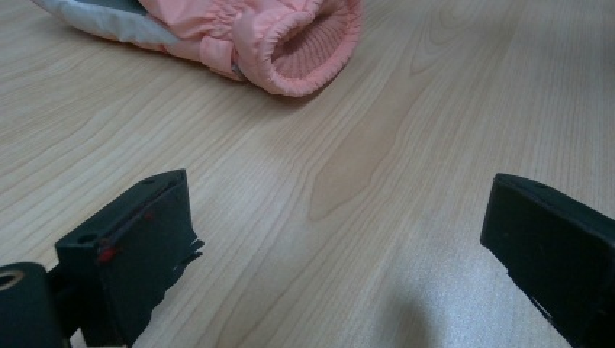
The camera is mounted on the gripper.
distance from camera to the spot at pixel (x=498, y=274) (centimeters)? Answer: Approximately 12 cm.
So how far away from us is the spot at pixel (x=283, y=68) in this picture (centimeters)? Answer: Roughly 18 cm.
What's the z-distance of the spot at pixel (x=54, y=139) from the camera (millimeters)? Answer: 154 mm from the camera.
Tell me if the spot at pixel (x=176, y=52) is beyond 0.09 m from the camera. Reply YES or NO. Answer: YES
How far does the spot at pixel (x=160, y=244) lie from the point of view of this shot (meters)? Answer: The camera is 0.08 m from the spot at pixel (x=160, y=244).
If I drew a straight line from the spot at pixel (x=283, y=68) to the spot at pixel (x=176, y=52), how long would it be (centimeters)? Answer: Somewhere around 7 cm.
